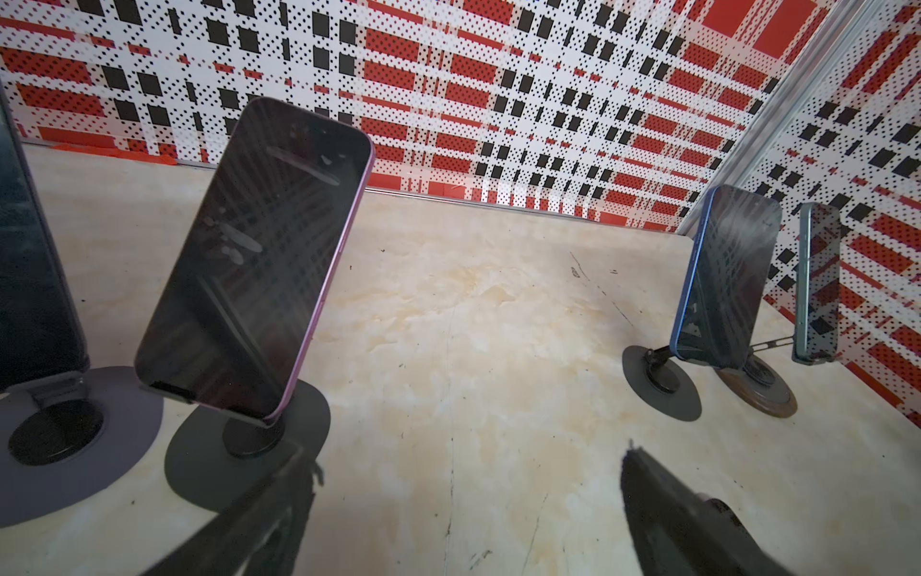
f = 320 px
> If this photo were flipped top to bottom, which half would the dark grey metal stand near (209, 476) appear in, left or right?
left
> If the blue phone near (740, 217) and the purple-edged phone near (234, 318) swapped places, which way would the blue phone near (740, 217) have to move across the image, left or right?
left
> To get closer to the purple-edged phone near (234, 318), which way should the gripper slide sideways in the camera's view, right or left?
left
> If the image is covered over from the bottom upward, is the purple-edged phone near (234, 318) hidden before the black phone near (820, 219)?
yes
> Does the purple-edged phone near (234, 318) miss out on being the more distant of it and the blue phone near (740, 217) from the lens?
yes
